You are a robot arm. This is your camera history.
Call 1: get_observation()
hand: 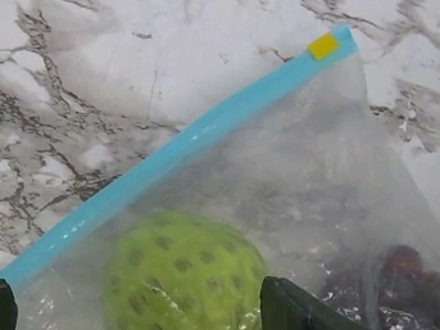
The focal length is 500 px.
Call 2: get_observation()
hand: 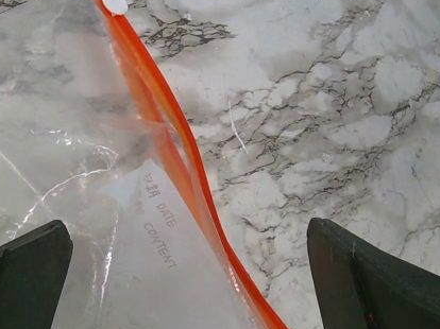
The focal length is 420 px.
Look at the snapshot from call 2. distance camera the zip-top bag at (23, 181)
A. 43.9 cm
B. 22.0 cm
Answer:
B
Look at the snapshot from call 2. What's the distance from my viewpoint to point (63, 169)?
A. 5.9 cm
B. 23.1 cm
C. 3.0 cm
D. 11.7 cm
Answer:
B
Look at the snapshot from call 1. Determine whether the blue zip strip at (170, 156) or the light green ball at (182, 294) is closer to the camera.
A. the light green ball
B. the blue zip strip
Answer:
A
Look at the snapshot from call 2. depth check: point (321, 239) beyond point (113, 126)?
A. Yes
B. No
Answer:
B
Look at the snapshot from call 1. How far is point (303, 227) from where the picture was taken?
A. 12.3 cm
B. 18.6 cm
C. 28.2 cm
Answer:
C
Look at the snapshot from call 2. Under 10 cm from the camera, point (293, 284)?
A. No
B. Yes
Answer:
A
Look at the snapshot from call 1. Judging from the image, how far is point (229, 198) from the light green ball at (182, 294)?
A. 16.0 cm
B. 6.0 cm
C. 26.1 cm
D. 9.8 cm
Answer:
D
